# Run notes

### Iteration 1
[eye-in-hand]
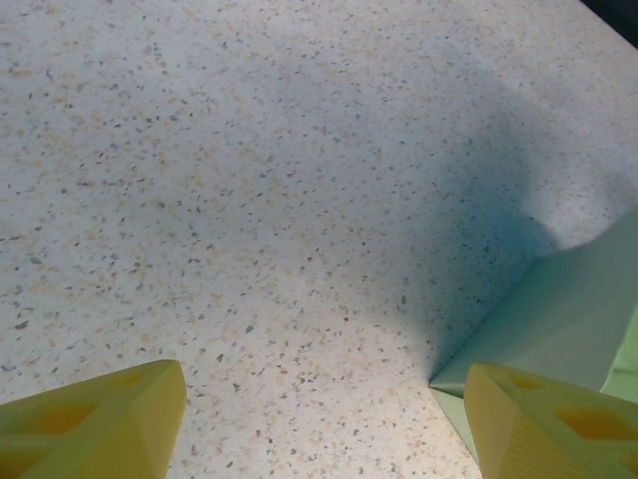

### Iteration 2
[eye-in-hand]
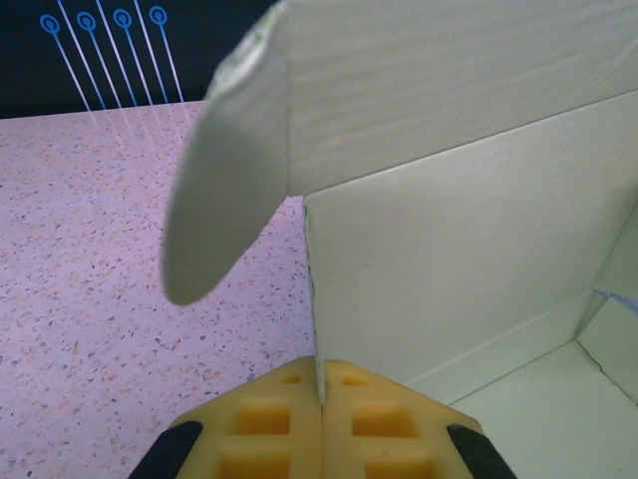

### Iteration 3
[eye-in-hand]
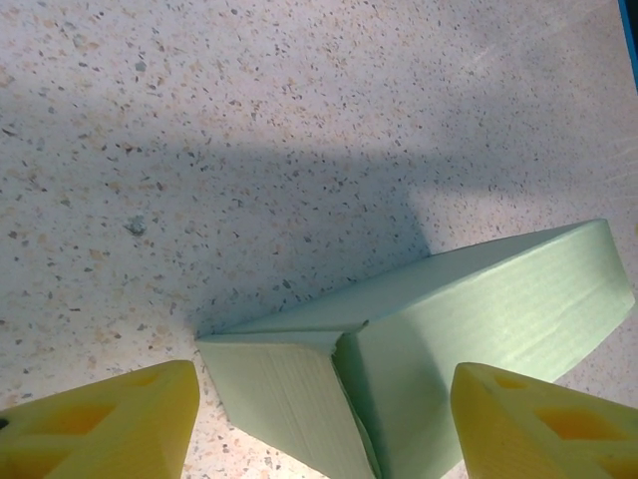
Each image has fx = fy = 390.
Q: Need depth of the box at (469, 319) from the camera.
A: 108 millimeters
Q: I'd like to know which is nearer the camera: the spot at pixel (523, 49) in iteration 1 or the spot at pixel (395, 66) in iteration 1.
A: the spot at pixel (395, 66) in iteration 1
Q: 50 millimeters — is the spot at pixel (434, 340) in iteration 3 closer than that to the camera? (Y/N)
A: N
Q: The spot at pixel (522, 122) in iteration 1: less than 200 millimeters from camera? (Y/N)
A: N
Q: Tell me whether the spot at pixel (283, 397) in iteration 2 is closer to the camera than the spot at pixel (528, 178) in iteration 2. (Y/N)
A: Y
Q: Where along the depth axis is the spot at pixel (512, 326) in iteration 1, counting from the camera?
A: 222 millimeters
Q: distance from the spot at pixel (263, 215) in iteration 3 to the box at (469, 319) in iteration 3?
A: 113 millimeters
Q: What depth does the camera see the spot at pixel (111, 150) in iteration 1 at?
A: 182 millimeters
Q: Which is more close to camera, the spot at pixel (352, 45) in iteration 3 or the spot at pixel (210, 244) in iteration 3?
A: the spot at pixel (210, 244) in iteration 3
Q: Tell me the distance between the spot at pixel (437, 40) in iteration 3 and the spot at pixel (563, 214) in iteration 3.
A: 201 millimeters
